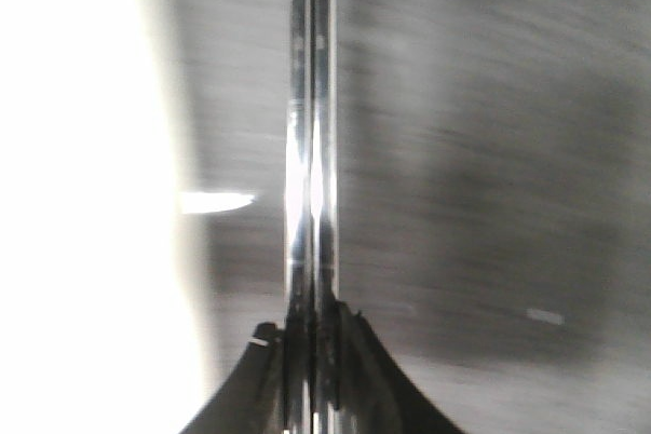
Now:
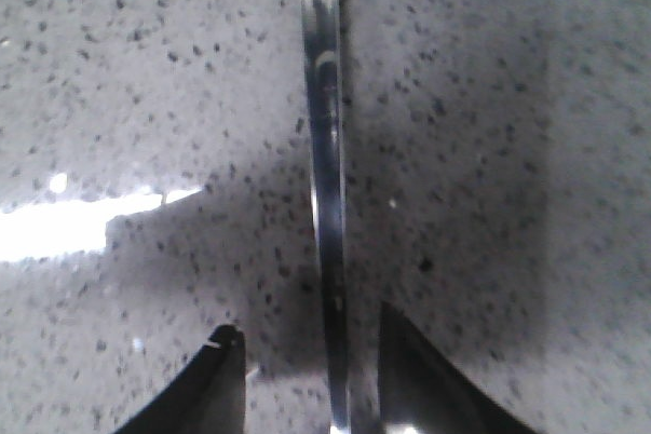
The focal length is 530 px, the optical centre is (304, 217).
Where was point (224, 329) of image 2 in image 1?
on the gripper
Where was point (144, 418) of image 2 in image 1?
on the gripper
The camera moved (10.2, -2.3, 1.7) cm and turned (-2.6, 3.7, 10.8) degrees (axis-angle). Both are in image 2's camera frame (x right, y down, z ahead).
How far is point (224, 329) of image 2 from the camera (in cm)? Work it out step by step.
Same point in image 1: it moves with the camera, so can't triangulate
Depth by eye ≈ 11.1 cm
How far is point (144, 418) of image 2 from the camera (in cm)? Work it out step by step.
Same point in image 1: it moves with the camera, so can't triangulate
Depth by eye ≈ 7.9 cm
